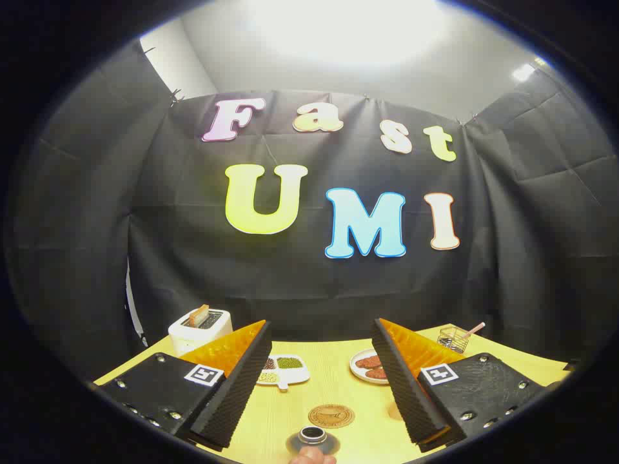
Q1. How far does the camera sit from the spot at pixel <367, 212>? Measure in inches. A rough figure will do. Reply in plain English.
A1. Along the camera's viewing axis, the spot at pixel <367, 212> is 30 in out.

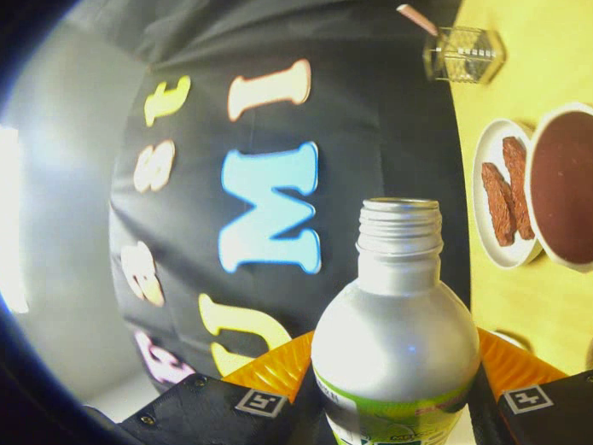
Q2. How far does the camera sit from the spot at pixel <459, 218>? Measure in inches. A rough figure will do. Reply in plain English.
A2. Along the camera's viewing axis, the spot at pixel <459, 218> is 20 in out.

